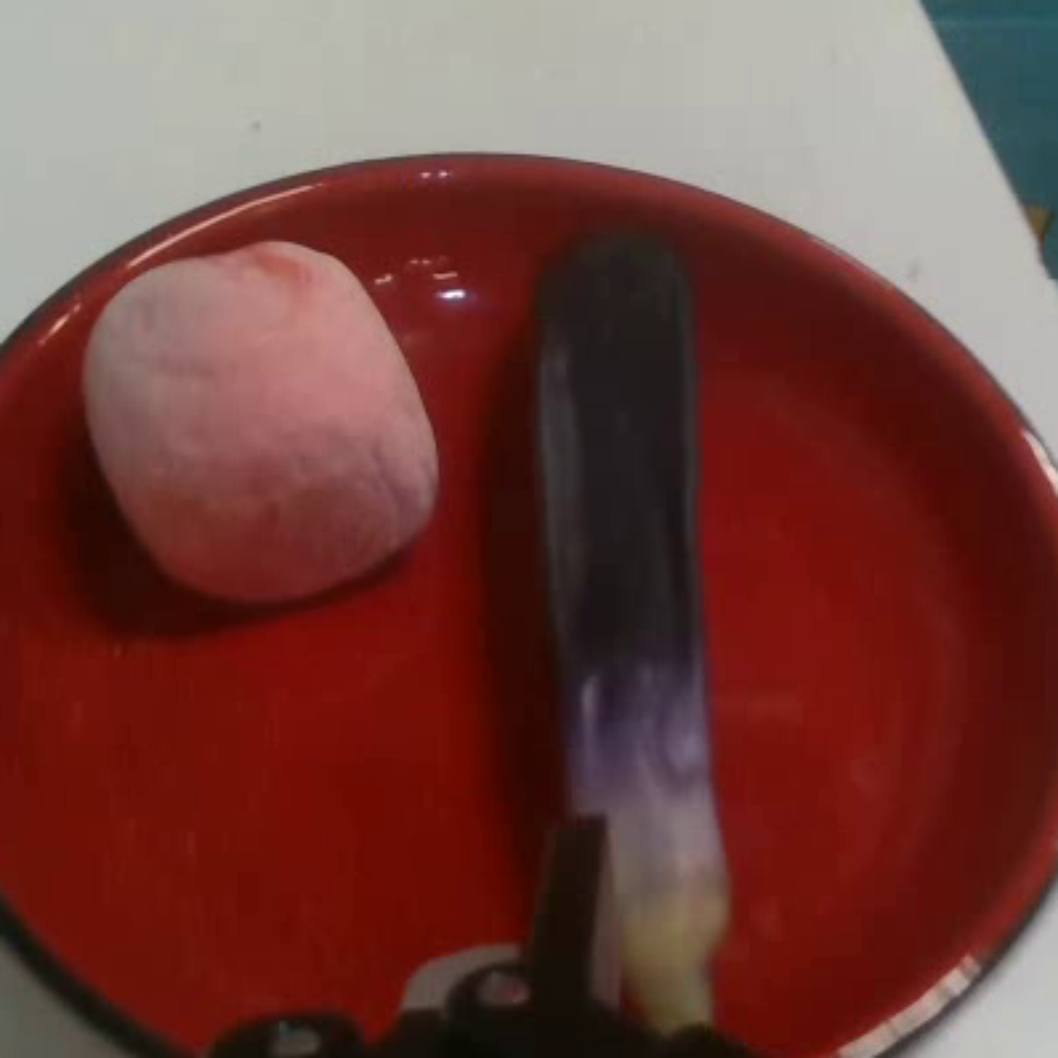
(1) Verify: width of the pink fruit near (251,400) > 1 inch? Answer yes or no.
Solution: yes
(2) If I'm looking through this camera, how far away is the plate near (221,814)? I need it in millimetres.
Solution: ~319 millimetres
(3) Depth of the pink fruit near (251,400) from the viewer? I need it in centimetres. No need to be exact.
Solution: ~32 centimetres
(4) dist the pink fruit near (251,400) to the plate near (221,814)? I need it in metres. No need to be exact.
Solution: ~0.08 metres
